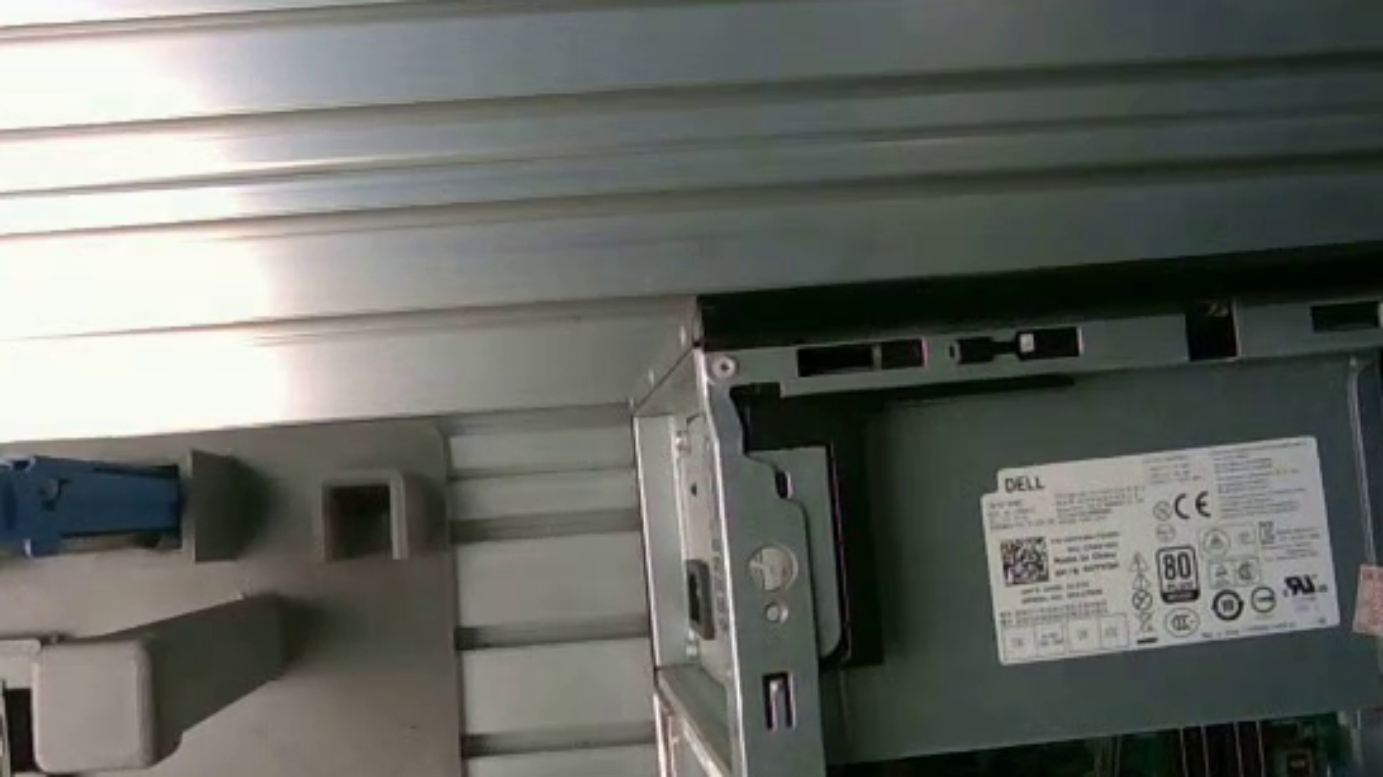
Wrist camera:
How long is the white label at (x=1130, y=553) in actual size? A rough figure will do. Approx. 8 centimetres.
Would a ruler show the white label at (x=1130, y=553) as wider than 10 centimetres? No.
